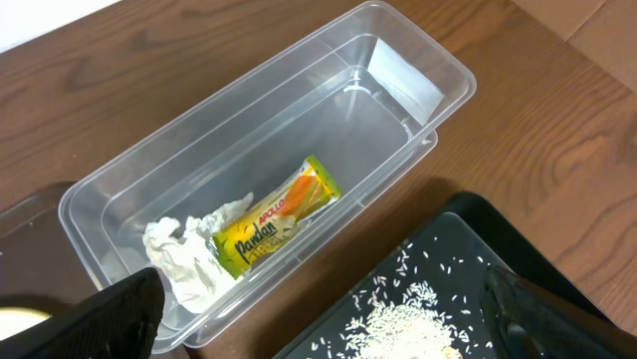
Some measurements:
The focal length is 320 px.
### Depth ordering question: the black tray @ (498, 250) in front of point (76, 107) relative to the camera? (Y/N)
Y

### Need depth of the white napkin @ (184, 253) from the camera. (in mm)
275 millimetres

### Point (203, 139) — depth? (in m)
0.280 metres

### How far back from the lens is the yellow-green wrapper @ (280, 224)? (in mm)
307 millimetres

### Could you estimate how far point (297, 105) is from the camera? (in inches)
14.2 inches

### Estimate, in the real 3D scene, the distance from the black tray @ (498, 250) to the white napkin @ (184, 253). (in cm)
29.4 centimetres

